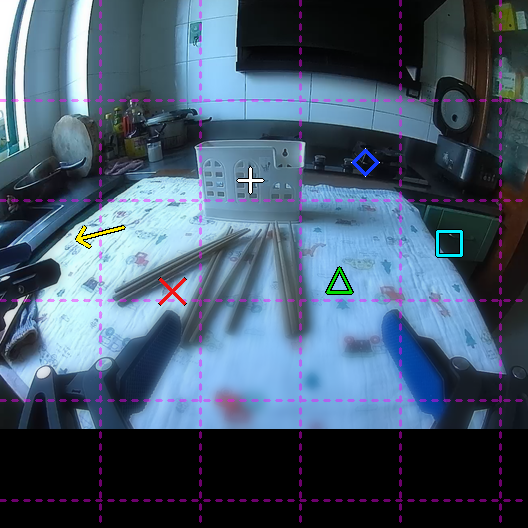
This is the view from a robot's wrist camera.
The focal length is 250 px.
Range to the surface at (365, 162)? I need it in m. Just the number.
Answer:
0.932
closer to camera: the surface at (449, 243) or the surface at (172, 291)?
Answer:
surface at (172, 291)
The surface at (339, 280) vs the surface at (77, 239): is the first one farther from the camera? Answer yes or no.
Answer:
No.
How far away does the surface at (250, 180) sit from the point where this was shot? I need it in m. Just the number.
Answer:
0.436
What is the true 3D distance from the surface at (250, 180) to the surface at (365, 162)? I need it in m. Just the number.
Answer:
0.674
